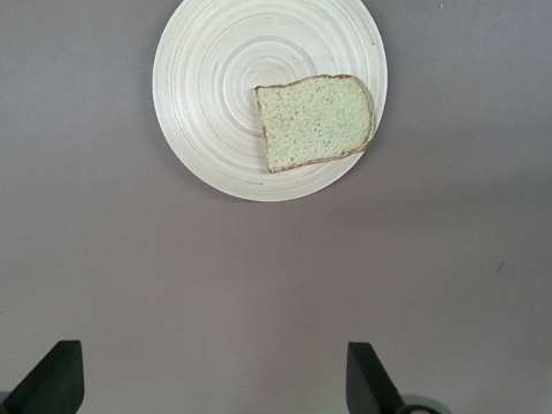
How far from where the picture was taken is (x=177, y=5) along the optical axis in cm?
58.7

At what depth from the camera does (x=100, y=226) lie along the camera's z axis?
0.649 metres

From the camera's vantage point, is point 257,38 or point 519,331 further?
point 519,331

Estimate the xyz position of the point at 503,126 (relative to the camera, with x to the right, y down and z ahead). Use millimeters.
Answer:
(311, -110, 632)

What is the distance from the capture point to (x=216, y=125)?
0.608 m

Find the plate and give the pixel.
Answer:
[216, 67]

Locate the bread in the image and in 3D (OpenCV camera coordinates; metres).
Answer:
(315, 124), at (0.050, -0.107, 0.583)

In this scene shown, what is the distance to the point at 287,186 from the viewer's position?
61.9 centimetres

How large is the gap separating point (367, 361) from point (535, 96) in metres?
0.615

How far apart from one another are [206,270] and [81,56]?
352 mm

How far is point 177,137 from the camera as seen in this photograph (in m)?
0.599

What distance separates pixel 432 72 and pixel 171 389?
61.4 centimetres

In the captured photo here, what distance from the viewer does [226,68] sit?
0.593 m

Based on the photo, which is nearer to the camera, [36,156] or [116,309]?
[36,156]

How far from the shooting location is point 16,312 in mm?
677

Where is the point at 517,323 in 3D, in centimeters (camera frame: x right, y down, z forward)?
(36.2, 17.5, 70.1)

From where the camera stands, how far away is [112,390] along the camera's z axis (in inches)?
28.02

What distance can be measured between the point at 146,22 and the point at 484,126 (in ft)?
1.583

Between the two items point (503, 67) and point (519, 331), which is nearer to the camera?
point (503, 67)
